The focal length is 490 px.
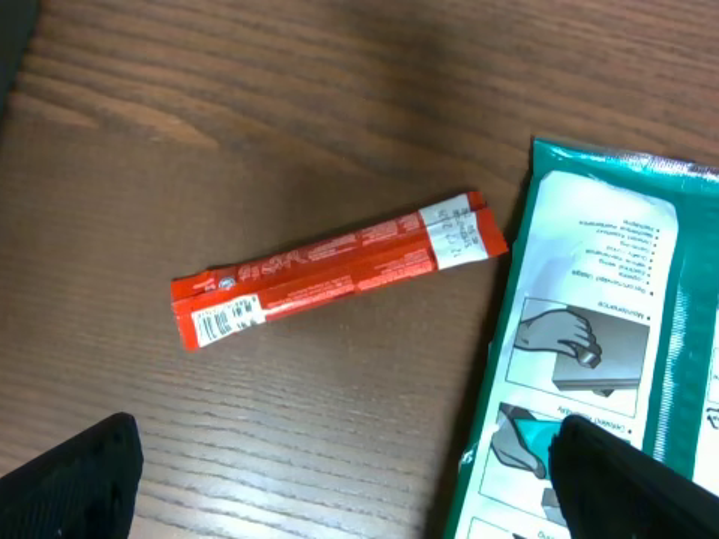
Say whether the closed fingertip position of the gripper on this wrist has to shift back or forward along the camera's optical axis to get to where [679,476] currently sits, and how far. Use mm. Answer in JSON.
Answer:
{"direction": "back", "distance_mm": 25}

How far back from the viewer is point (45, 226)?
0.230 meters

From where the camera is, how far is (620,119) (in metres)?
0.253

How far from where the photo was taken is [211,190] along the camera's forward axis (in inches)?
9.31

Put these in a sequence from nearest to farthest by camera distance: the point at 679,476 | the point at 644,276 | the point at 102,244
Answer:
the point at 679,476
the point at 644,276
the point at 102,244

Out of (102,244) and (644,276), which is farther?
(102,244)

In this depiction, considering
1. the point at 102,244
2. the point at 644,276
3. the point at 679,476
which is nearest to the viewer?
the point at 679,476

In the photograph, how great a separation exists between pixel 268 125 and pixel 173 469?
17.2 centimetres

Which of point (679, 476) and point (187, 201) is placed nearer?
point (679, 476)

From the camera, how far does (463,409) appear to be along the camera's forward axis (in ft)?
0.765

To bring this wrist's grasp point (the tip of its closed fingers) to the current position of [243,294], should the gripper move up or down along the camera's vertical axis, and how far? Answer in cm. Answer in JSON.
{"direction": "up", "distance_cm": 2.2}

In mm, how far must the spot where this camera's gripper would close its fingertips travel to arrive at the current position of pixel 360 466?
145

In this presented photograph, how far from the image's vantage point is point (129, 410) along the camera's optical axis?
0.734 ft

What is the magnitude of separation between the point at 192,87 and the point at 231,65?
2.3cm

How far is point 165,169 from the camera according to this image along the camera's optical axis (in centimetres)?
23.6

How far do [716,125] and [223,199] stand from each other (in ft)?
0.836

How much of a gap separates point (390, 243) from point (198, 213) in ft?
0.309

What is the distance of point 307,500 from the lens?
225 millimetres

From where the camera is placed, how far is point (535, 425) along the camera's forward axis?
0.657ft

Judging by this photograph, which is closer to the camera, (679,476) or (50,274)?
(679,476)

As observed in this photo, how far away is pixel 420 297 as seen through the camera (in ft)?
0.779

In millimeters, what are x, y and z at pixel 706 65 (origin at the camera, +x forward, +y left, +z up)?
(259, -181, 107)

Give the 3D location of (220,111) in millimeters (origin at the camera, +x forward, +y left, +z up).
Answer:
(241, 69, 79)

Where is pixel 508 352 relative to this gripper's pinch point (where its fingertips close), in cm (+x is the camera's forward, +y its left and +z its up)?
(11.7, -6.8, -0.2)

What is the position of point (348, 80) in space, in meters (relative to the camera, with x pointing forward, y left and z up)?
(0.246, 0.006, 0.096)

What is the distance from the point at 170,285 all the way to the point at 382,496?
0.465 ft

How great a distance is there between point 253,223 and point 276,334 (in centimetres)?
5.5
